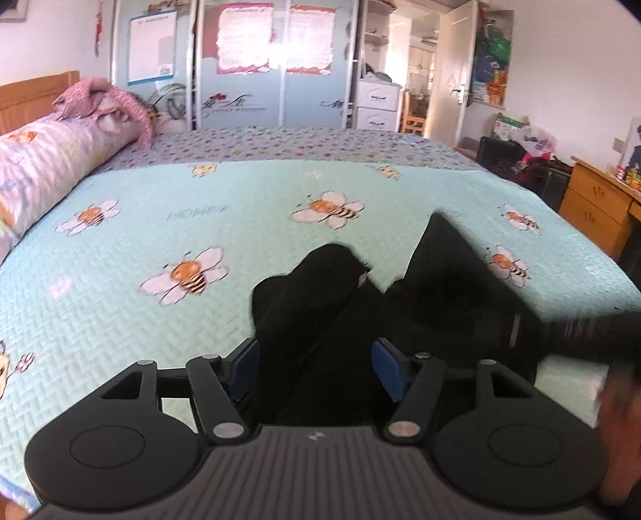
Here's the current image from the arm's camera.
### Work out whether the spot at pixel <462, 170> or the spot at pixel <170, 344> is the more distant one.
the spot at pixel <462, 170>

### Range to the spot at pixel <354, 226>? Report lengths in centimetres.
57.0 centimeters

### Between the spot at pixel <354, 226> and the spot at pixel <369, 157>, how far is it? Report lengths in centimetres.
60.2 centimeters

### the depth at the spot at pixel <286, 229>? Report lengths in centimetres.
54.4 centimeters

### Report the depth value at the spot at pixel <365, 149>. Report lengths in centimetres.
117.4 centimeters

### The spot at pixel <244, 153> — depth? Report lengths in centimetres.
100.7 centimeters

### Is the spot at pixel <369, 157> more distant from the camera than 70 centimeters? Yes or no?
yes

